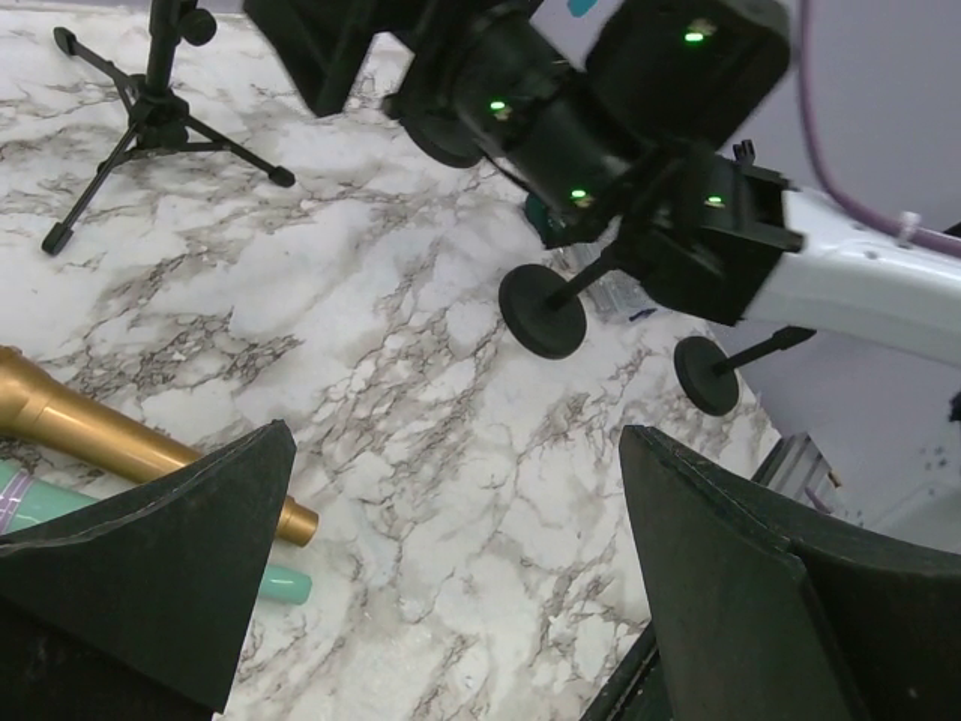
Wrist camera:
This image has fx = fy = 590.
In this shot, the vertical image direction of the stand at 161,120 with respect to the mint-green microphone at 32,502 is up.
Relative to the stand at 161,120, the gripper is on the right.
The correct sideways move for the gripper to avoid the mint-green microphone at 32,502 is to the right.
